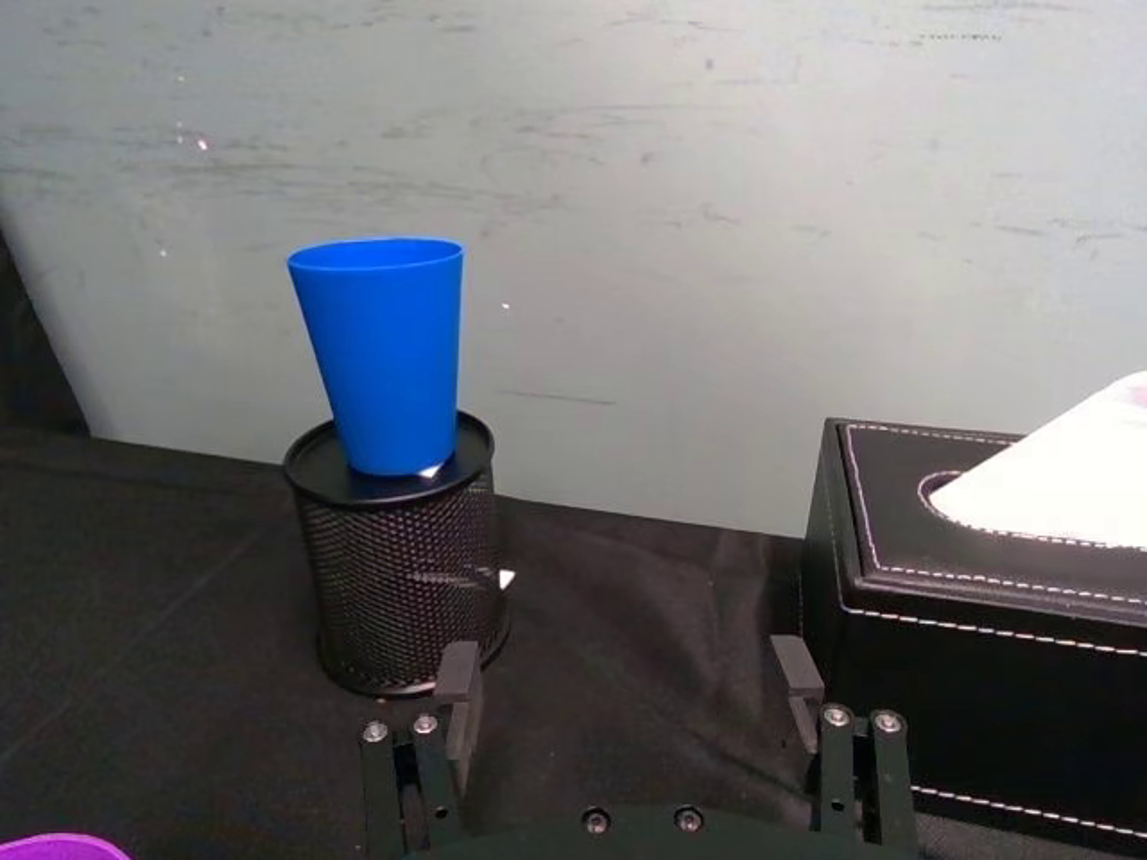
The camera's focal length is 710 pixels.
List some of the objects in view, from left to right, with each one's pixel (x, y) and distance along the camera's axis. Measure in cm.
blue plastic cup: [380, 316], 23.5 cm
black mesh pen holder: [407, 568], 26.5 cm
black leather tissue box: [1015, 665], 20.8 cm

